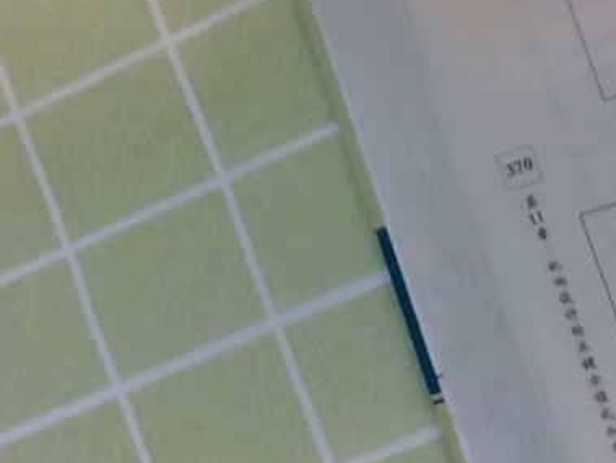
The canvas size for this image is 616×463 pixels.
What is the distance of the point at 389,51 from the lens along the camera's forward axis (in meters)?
0.248

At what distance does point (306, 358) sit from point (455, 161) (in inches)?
2.57

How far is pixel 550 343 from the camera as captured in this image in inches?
9.21

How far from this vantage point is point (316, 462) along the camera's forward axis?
0.853 ft

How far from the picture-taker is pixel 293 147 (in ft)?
0.850

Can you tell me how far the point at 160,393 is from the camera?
0.270m

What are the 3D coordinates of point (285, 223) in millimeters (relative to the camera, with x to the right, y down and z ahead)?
(-6, -2, 260)

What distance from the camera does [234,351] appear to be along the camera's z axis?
265 millimetres

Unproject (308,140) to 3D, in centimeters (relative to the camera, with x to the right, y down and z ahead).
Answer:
(0.0, -2.4, 25.8)

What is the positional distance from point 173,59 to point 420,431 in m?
0.118

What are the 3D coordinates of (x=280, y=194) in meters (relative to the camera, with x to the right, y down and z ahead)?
(-0.007, -0.010, 0.260)

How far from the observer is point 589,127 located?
8.88 inches

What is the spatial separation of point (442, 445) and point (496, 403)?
0.018 m

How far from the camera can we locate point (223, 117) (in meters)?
0.263

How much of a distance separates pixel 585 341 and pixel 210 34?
0.125 m

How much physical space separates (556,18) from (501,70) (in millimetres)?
18

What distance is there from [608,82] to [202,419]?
0.137 m

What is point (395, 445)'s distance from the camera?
254 millimetres
